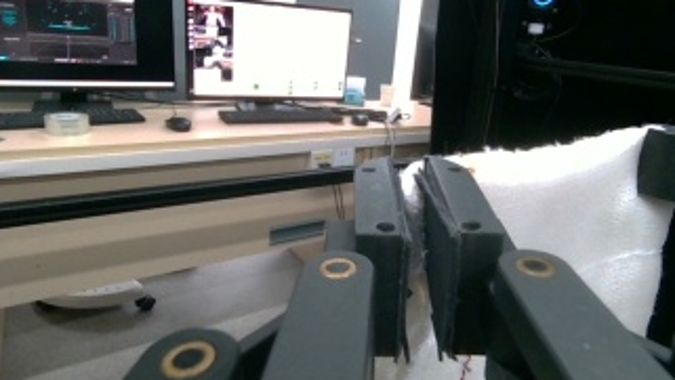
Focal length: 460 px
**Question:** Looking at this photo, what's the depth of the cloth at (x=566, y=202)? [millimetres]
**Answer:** Around 157 mm.

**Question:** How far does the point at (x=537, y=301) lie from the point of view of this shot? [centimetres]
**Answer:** About 5.9 cm.

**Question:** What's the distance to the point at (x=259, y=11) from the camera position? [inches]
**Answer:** It's roughly 62.2 in from the lens.

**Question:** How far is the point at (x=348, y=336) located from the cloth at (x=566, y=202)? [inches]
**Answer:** About 5.1 in.

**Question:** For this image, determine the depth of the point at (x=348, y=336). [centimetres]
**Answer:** Looks like 5.6 cm.

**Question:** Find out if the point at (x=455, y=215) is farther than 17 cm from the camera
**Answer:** No

